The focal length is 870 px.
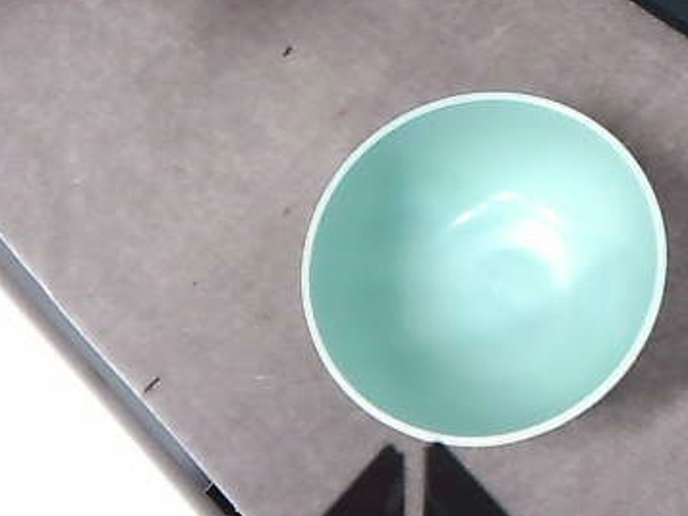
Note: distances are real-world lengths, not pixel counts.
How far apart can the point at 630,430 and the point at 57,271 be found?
257 mm

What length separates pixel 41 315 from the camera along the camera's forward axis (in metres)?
0.403

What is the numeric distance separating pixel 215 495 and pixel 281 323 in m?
0.073

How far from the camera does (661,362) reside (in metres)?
0.306

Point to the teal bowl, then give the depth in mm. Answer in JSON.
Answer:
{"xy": [484, 267], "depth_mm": 332}

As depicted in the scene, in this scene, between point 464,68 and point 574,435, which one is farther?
point 464,68

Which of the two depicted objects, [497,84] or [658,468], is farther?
[497,84]

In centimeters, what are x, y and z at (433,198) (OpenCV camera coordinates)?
(3.4, -2.3, 32.5)

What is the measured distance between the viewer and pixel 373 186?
305mm

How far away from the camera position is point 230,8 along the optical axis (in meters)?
0.417

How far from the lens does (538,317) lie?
317 mm

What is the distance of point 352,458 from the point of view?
33.5cm

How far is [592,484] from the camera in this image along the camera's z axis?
0.302 m

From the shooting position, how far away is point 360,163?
29.4 cm

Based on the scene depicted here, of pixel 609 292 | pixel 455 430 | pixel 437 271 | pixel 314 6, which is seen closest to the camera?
pixel 455 430

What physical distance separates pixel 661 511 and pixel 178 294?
213 millimetres

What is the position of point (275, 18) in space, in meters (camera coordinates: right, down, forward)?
(-0.031, -0.111, 0.406)

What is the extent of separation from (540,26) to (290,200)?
128mm
